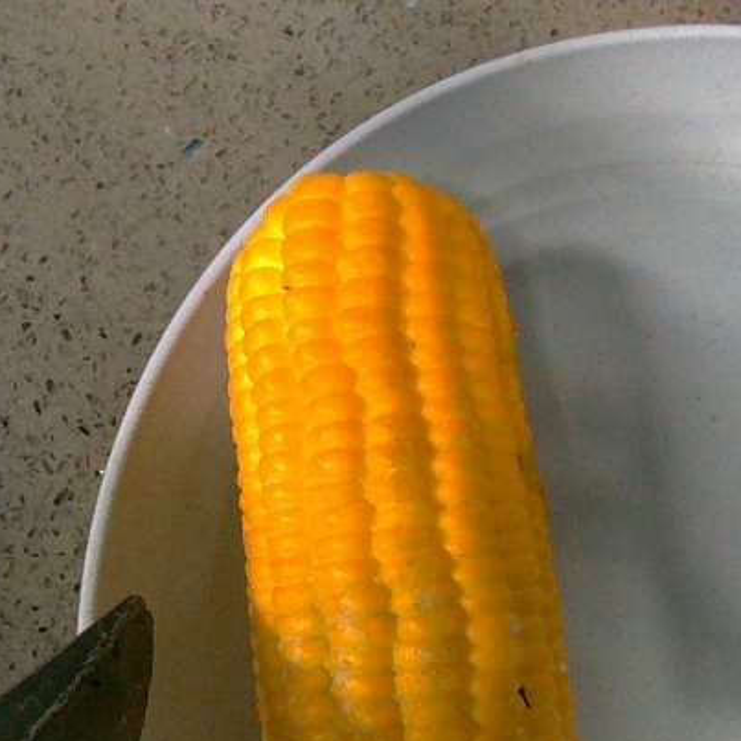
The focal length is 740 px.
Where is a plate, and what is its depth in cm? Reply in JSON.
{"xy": [729, 216], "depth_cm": 15.5}
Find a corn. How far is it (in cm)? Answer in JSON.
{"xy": [414, 690], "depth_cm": 9.1}
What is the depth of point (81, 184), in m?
0.169
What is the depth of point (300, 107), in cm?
17.4
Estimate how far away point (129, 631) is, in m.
0.090
